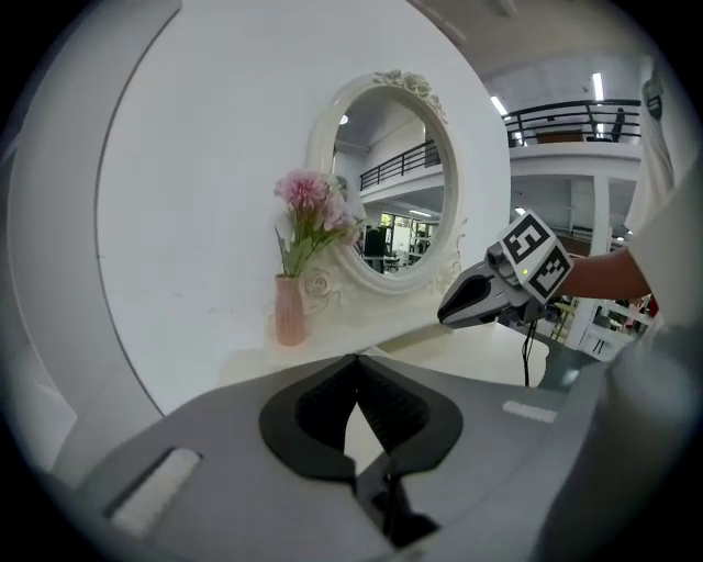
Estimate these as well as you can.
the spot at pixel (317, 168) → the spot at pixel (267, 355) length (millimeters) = 380
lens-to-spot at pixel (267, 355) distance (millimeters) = 264
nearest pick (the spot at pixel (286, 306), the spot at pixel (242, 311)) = spot at pixel (286, 306)
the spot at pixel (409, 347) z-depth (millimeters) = 455
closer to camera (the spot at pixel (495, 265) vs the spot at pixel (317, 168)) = spot at pixel (495, 265)
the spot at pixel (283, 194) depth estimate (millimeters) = 204
